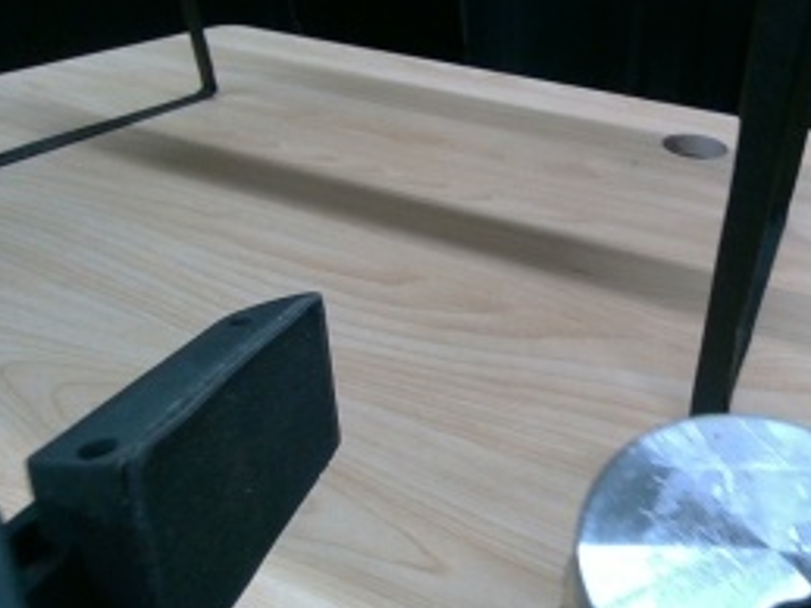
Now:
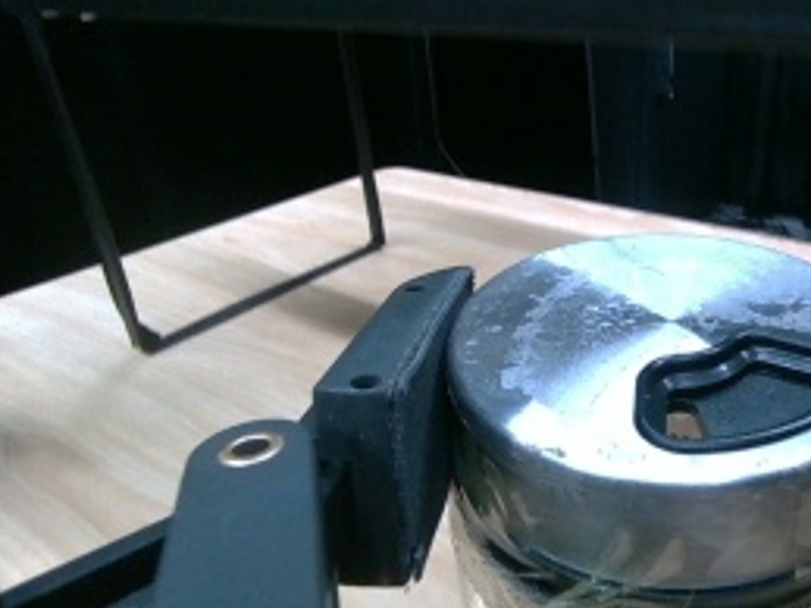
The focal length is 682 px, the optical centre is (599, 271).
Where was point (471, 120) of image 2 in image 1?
out of view
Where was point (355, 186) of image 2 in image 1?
[182, 40]
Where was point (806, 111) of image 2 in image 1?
[679, 6]
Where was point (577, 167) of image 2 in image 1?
[445, 52]
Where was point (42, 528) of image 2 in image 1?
out of view
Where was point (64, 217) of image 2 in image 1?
out of view
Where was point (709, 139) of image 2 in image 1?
[583, 31]
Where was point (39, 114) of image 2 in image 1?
out of view
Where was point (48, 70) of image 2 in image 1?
out of view
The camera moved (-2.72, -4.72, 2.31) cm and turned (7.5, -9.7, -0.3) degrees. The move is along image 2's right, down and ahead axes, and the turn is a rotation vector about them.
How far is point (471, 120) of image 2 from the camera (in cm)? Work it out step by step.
Same point in image 1: out of view, so can't triangulate
Depth by eye ≈ 163.6 cm
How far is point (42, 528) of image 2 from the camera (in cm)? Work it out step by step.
Same point in image 1: out of view, so can't triangulate
Depth by eye ≈ 29.0 cm
